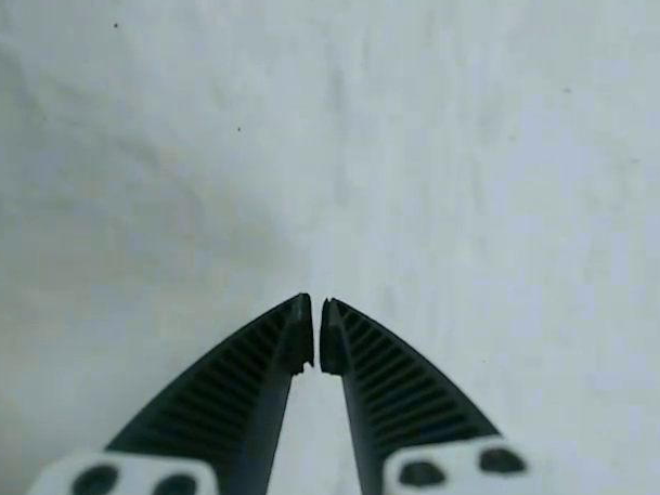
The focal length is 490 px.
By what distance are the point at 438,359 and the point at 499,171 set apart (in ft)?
0.20

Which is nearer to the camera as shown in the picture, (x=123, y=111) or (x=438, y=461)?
(x=438, y=461)

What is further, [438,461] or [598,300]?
[598,300]

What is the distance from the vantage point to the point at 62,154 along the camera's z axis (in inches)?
5.42

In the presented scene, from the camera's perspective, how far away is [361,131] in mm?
140

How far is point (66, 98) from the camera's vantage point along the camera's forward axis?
0.444 feet

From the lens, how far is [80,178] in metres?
0.14

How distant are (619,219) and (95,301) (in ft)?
0.52

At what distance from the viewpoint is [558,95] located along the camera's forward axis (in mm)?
141

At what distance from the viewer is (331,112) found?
139mm

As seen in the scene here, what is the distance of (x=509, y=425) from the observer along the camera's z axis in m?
0.16

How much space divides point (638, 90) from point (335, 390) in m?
0.13

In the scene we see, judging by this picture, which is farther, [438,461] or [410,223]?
[410,223]

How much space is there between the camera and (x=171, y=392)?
94 millimetres

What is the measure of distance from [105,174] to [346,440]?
10.7cm

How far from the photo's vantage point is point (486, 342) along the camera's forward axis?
0.15 meters

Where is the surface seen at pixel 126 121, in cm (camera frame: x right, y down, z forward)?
(-5.6, -3.5, 13.7)

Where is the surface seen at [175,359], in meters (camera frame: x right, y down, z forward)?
(-0.046, 0.034, 0.148)

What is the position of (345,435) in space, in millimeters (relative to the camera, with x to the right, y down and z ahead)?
(5, 60, 155)

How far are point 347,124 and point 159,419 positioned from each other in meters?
0.09

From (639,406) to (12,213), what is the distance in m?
0.20
